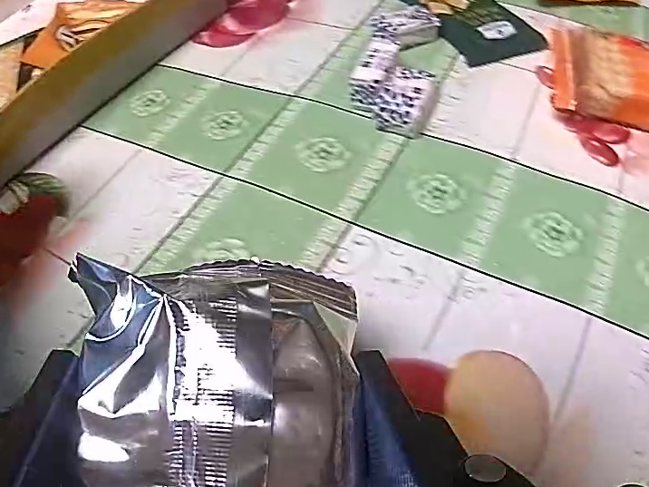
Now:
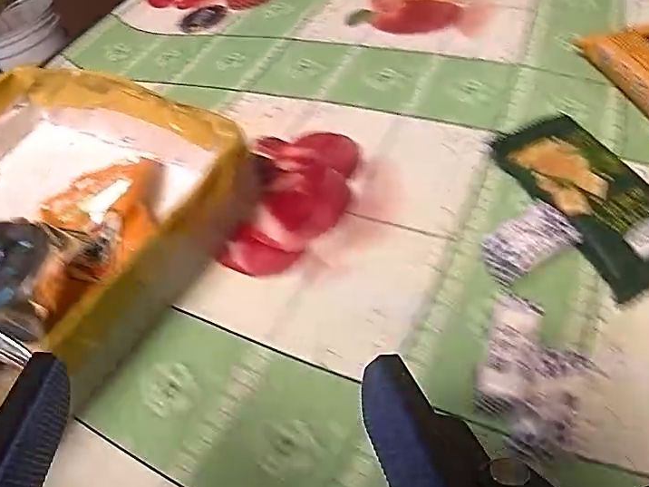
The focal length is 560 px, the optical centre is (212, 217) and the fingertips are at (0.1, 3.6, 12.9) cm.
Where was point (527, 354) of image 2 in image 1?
[387, 62]
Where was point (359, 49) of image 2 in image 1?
out of view
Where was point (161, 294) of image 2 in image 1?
[149, 56]
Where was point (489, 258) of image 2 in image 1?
[375, 32]
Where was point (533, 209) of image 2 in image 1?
[409, 8]
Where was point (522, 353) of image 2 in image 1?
[383, 60]
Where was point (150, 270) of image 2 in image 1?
[142, 31]
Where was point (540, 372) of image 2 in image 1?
[397, 74]
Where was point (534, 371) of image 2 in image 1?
[392, 71]
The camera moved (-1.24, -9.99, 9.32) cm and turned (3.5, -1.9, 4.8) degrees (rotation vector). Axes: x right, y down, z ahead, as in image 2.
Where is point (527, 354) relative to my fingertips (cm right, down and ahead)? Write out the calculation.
In image 1: (387, 62)
Lens distortion: too large to triangulate
Depth by eye ≈ 13.9 cm
Right of the camera ≈ 9.0 cm
Down from the camera ≈ 3.9 cm
From the fingertips = (right, down, depth) - fingertips = (9.0, 3.9, 13.9) - (0.1, 3.6, 12.9) = (8.9, 0.3, 1.0) cm
Between the fingers? no
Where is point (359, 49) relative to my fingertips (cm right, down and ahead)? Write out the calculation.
In image 1: out of view, so can't triangulate
Depth by eye ≈ 30.5 cm
Right of the camera ≈ 8.5 cm
Down from the camera ≈ -9.7 cm
From the fingertips = (right, down, depth) - fingertips = (8.5, -9.7, 30.5) - (0.1, 3.6, 12.9) = (8.4, -13.3, 17.6) cm
Between the fingers? no
